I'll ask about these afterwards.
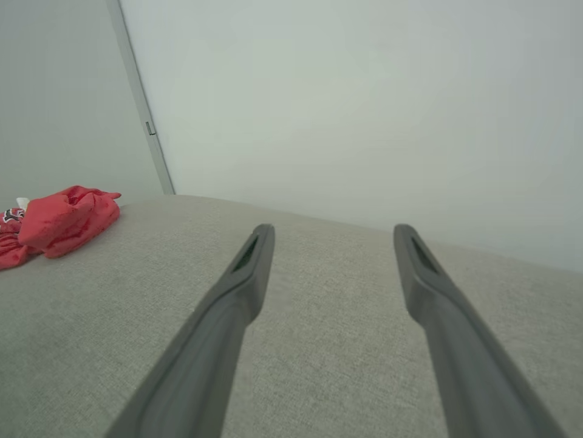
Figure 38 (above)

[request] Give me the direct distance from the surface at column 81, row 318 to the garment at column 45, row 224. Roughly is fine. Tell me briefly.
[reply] They're about 166 millimetres apart.
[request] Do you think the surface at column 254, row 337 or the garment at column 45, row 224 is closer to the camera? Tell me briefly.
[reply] The surface at column 254, row 337 is closest.
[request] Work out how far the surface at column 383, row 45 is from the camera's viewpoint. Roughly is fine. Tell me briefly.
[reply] 470 millimetres.
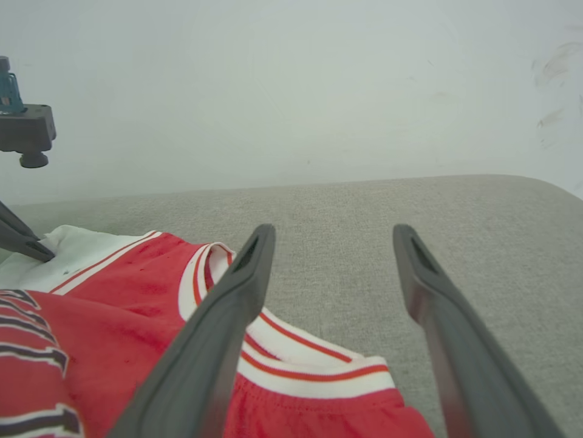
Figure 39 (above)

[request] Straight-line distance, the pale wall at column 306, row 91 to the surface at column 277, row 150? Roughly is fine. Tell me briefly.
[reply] The distance is about 111 millimetres.
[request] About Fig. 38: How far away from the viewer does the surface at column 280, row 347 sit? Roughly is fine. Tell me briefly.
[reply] I'd estimate 246 millimetres.
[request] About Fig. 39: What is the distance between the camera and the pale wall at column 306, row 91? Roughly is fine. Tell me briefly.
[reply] About 479 millimetres from the camera.
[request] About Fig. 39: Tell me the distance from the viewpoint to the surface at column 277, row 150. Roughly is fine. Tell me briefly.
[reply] 533 millimetres from the camera.
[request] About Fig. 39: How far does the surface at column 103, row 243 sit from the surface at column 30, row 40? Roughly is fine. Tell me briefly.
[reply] Roughly 413 millimetres.
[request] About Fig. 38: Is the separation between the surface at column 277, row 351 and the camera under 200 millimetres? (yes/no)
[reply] no
